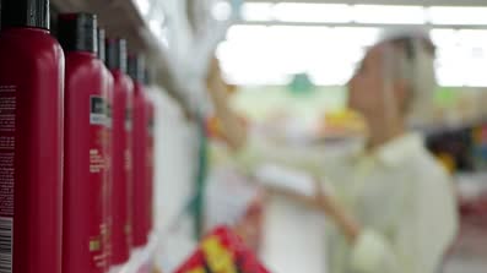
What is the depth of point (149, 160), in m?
1.052
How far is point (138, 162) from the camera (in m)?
0.967
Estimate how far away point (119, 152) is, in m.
0.809
